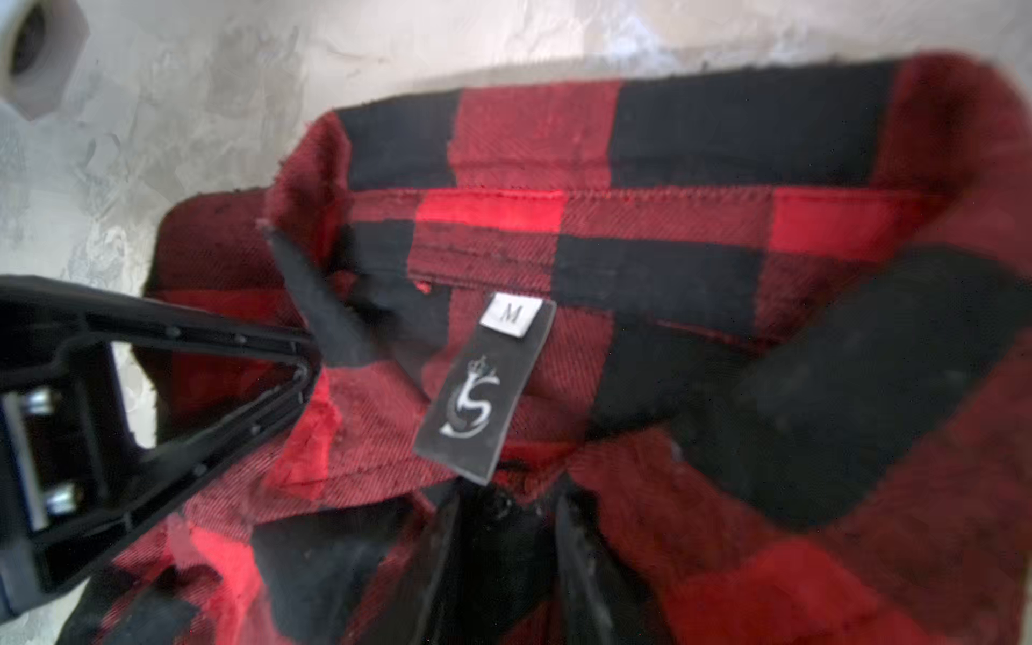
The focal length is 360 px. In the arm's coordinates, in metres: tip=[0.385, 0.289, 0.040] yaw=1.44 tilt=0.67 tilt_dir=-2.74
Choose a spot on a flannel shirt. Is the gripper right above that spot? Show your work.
Flannel shirt: pixel (772, 231)
Where the gripper would land: (505, 525)
Offset right in the image ≈ 0.062 m
Offset up in the image ≈ 0.065 m
Image right, in the arm's axes = (cos(yaw), sin(yaw)) = (cos(1.44), sin(1.44)) = (0.130, 0.991)
Image up, in the arm's axes = (-sin(yaw), cos(yaw)) = (-0.991, 0.130)
Move = offset right * image right + offset up * image up = 0.062 * (0.130, 0.991) + 0.065 * (-0.991, 0.130) = (-0.056, 0.070) m
Goal = tip + move = (0.385, 0.289) + (-0.056, 0.070) = (0.329, 0.359) m
Length of the move = sqrt((-0.056)^2 + 0.070^2) = 0.090 m
Lined up (within 0.02 m)? 0.090 >= 0.02, so no
